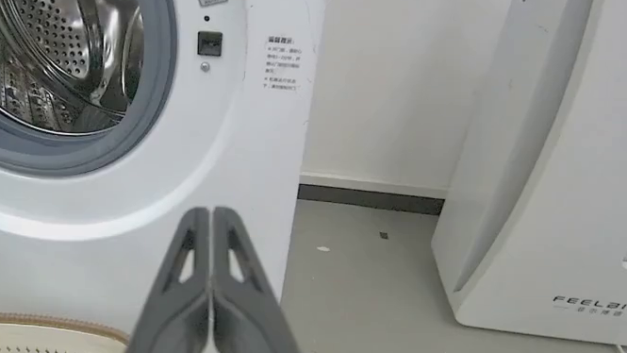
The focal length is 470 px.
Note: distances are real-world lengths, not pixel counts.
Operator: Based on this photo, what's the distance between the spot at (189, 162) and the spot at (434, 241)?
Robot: Approximately 24.1in
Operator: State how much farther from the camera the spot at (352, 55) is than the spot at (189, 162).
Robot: Approximately 17.8in
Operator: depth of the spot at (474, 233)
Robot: Approximately 30.7in
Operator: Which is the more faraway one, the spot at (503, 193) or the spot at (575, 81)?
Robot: The spot at (503, 193)
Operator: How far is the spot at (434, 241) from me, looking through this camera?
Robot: Approximately 37.8in
